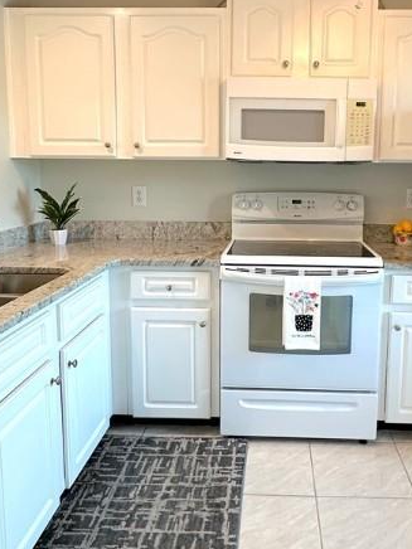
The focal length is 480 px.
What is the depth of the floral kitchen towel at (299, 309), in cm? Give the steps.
Edge pixels: (302, 276), (302, 351)
True span ~ 34.6 cm
Apparent span = 351 - 276 = 75 px
Depth = focal length * true span / apparent span = 480 * 34.6 / 75 = 221.4 cm
